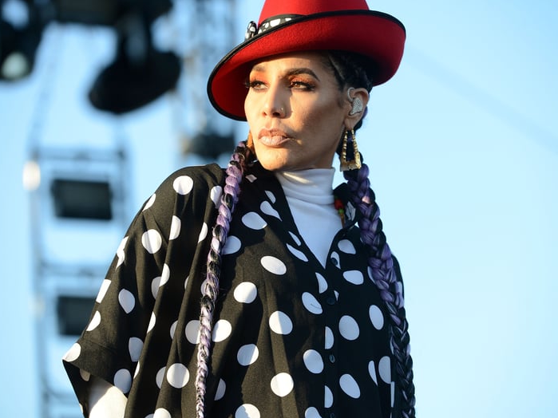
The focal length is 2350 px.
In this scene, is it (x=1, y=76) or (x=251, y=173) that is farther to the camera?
(x=1, y=76)

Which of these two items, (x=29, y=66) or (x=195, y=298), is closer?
(x=195, y=298)

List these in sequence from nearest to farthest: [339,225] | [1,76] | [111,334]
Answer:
[111,334] → [339,225] → [1,76]

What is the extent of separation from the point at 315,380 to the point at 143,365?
354 millimetres

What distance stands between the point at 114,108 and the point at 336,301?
15.9 ft

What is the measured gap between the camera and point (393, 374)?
542cm

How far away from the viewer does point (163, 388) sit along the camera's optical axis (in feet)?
15.6

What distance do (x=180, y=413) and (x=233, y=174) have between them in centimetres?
76

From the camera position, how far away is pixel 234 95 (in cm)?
590

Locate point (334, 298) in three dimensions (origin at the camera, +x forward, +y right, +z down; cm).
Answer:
(513, 12, 20)

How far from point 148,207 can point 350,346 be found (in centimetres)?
54

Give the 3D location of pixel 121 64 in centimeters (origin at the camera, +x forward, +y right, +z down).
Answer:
(992, -66, -61)

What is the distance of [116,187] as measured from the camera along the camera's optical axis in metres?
13.9

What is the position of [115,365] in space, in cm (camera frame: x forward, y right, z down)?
(480, -33, 32)

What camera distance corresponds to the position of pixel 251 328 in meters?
4.88

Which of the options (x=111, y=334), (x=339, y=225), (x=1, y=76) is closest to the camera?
(x=111, y=334)

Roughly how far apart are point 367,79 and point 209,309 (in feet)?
4.04

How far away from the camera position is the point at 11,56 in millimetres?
9374

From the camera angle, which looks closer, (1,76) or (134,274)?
(134,274)

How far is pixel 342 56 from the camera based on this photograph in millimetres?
5671

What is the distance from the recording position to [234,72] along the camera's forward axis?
19.0 ft

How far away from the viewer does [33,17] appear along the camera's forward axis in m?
9.50

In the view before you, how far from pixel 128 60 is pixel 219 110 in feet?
12.8
